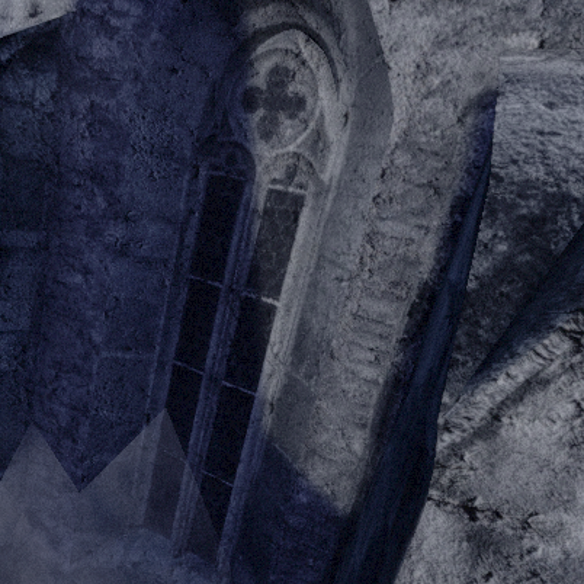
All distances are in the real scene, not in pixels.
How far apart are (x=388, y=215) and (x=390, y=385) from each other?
82 centimetres

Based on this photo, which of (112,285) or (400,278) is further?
(112,285)

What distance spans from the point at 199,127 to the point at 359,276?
126 cm

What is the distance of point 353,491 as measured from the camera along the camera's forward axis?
2425mm

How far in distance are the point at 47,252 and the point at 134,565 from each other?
222 cm

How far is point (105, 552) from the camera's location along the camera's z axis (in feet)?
10.1

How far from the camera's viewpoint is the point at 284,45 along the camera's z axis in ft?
8.54

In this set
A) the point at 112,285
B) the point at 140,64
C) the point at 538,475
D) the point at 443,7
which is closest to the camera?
the point at 538,475

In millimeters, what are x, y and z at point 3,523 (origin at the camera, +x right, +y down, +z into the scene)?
(-2043, 1640, 2986)

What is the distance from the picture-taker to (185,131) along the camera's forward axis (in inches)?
105

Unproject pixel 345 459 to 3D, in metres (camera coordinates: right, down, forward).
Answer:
(0.28, 0.91, 2.42)

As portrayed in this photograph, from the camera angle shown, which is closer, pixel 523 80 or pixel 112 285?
pixel 523 80

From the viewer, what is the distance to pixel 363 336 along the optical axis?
7.67 ft

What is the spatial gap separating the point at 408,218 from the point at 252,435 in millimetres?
1564

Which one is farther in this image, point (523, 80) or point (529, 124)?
point (523, 80)

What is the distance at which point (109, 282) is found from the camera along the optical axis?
2690 millimetres

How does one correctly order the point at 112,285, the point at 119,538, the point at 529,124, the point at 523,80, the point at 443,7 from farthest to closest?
the point at 119,538
the point at 112,285
the point at 443,7
the point at 523,80
the point at 529,124

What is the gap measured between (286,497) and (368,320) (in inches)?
44.4

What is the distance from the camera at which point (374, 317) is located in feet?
7.60

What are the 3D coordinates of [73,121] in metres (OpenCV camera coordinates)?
(-1.22, -0.93, 2.64)

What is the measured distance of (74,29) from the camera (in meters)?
2.58

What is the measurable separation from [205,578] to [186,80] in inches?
122

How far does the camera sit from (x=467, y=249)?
170cm
